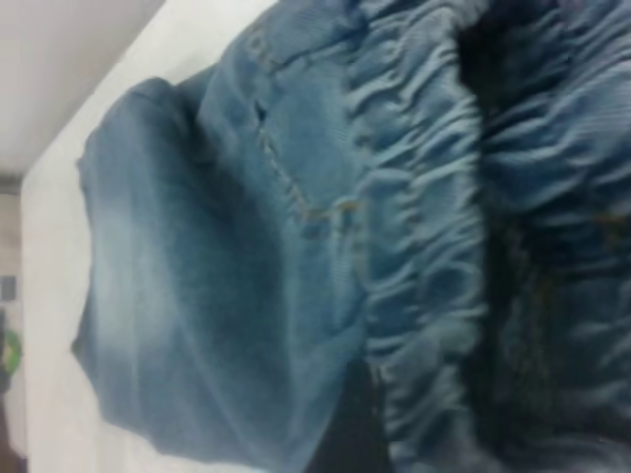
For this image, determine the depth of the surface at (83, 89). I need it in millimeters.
Its depth is about 681 mm.
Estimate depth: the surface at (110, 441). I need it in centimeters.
I'd say 52.6 cm.
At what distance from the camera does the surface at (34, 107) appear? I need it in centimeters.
72.3 cm or so.
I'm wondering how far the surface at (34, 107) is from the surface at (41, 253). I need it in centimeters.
Around 19.2 cm.
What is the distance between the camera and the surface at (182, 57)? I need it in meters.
That's 0.415 m.
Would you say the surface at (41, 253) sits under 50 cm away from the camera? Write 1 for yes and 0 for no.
0
